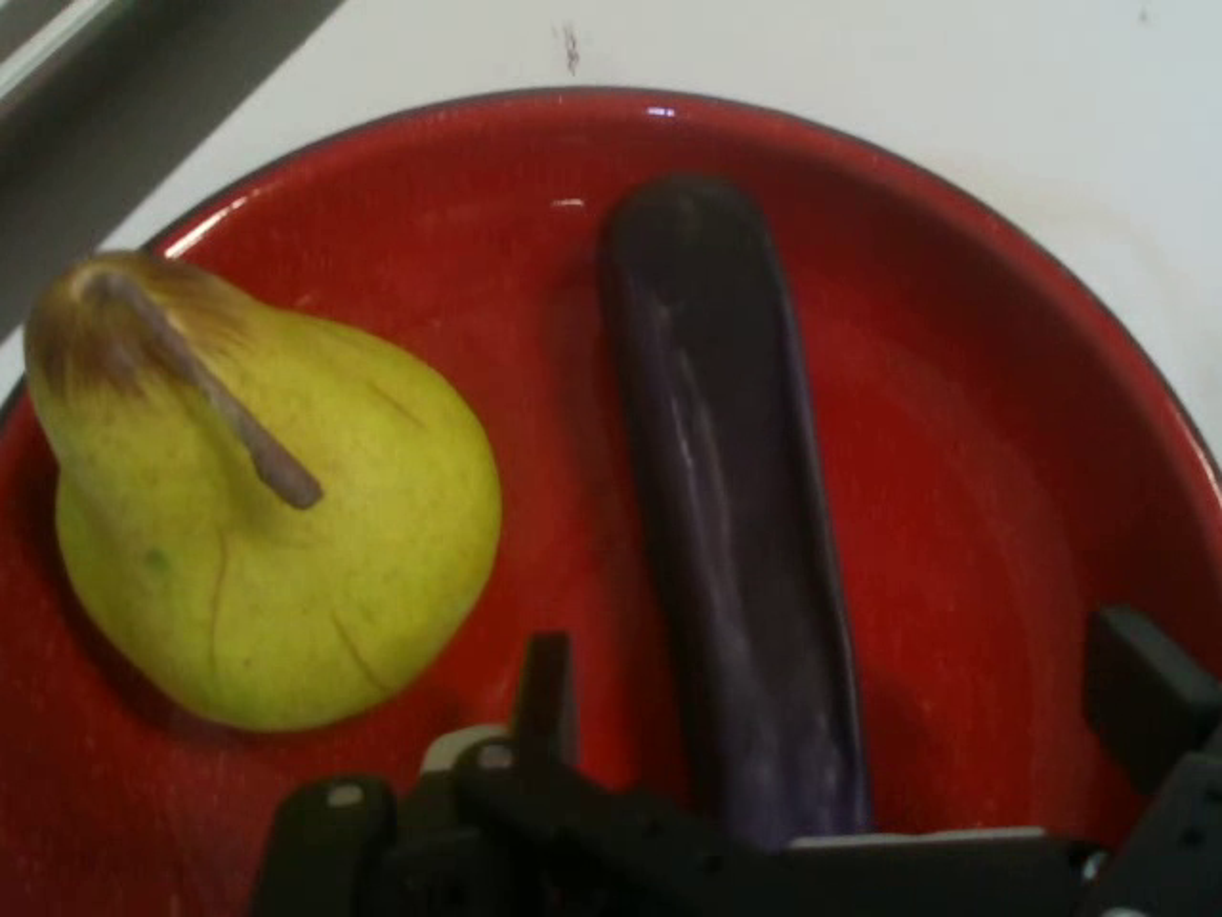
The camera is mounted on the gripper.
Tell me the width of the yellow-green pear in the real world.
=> 7.4 cm
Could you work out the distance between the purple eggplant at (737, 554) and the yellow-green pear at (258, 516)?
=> 8.7 cm
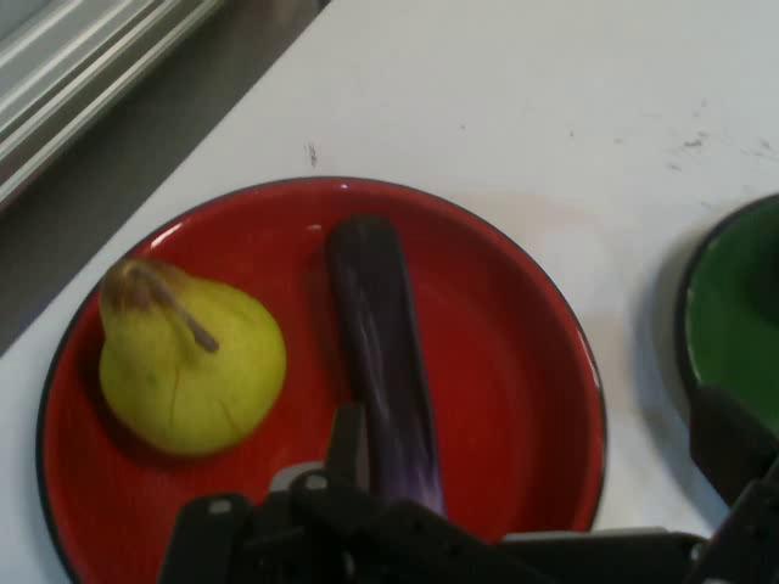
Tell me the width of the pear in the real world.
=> 7.4 cm
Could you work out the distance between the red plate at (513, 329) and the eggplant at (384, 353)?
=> 7.5 cm
